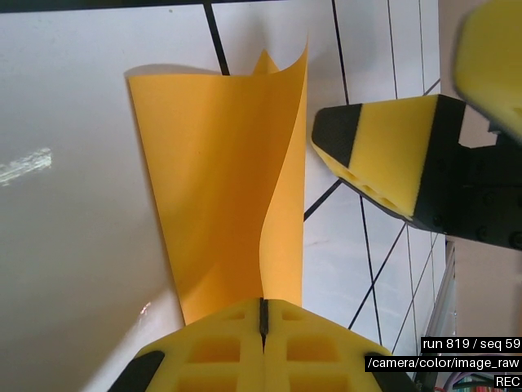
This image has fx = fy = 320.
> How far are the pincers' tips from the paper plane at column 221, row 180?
4.6 centimetres.
